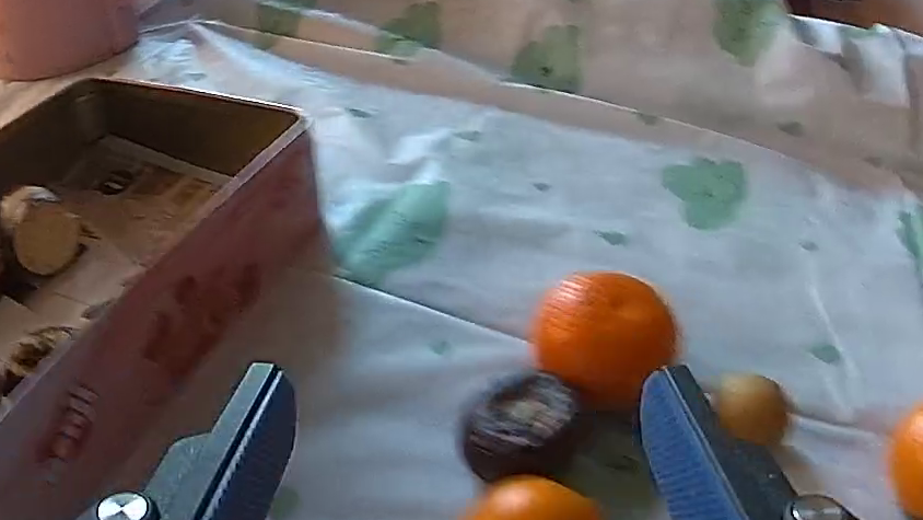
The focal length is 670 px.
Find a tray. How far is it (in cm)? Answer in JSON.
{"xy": [193, 314], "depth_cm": 20.8}
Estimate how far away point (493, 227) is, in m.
0.281
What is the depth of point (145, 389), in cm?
18.8
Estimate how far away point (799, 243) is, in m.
0.274
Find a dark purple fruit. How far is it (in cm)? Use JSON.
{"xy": [523, 426], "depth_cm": 17.4}
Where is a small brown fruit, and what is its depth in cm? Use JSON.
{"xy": [750, 405], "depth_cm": 18.2}
